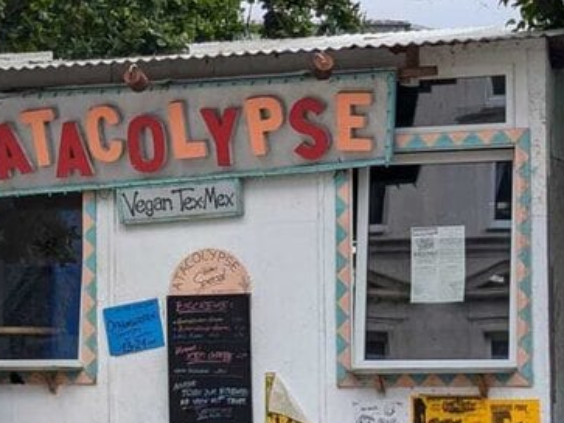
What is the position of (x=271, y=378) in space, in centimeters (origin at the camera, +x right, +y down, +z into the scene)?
(-7, 111, 1180)

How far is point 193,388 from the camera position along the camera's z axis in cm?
1188

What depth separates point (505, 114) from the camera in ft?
38.0

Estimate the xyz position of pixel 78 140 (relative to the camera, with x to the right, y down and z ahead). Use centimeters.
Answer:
(-139, -49, 1218)

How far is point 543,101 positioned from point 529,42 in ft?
1.29

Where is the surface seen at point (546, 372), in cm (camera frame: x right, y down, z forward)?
(166, 101, 1135)

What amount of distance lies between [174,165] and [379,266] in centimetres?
154

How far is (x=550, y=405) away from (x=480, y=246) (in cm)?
110

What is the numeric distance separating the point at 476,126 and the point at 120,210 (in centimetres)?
245

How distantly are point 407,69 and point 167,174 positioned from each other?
5.78ft

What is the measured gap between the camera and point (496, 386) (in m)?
11.4

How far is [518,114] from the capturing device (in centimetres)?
1154

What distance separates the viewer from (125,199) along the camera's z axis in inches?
476

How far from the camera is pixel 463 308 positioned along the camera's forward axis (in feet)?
37.9

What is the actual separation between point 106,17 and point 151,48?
7.38ft

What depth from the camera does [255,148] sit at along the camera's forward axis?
1188cm

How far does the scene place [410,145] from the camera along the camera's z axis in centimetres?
1165

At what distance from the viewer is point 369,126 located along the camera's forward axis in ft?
38.2
